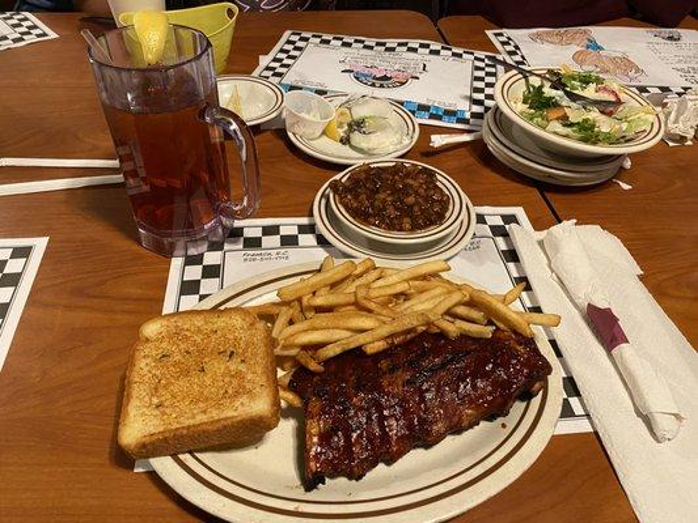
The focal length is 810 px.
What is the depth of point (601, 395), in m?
0.567
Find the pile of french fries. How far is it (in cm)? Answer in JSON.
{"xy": [380, 311], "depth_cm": 56.5}
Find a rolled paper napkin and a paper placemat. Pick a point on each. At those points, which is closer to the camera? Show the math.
Rolled paper napkin: at (610, 331), depth: about 59.5 cm
Paper placemat: at (389, 75), depth: about 93.7 cm
Depths: 59.5 < 93.7
Closer: rolled paper napkin
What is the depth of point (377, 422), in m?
0.516
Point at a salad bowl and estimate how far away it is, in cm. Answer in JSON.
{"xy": [575, 118], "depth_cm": 76.8}
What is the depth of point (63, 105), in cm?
84.2
